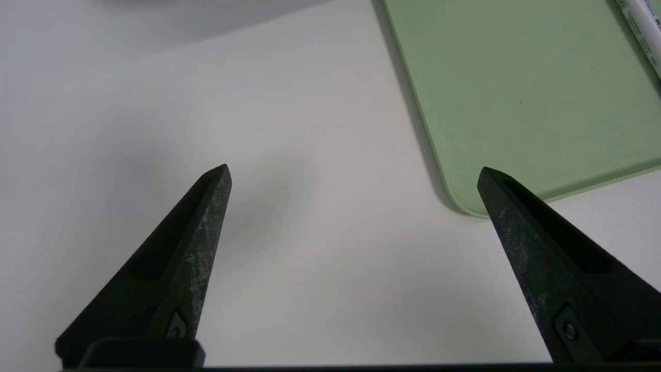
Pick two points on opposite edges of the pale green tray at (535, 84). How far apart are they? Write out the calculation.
Physical size ≈ 19.7 cm
Edges: (422, 114), (639, 49)
Size in the image = √((639 − 422)² + (114 − 49)²) = 227 px
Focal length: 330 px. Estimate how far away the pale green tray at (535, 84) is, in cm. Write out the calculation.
Depth = focal length × physical size ÷ size in the image = 330 × 19.7 ÷ 227 = 28.6 cm
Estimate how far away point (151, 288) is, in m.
0.07
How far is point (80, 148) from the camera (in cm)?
29.9
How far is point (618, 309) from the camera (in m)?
0.07
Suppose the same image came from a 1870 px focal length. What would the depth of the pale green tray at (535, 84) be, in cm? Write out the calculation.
Depth = focal length × physical size ÷ size in the image = 1870 × 19.7 ÷ 227 = 162.3 cm
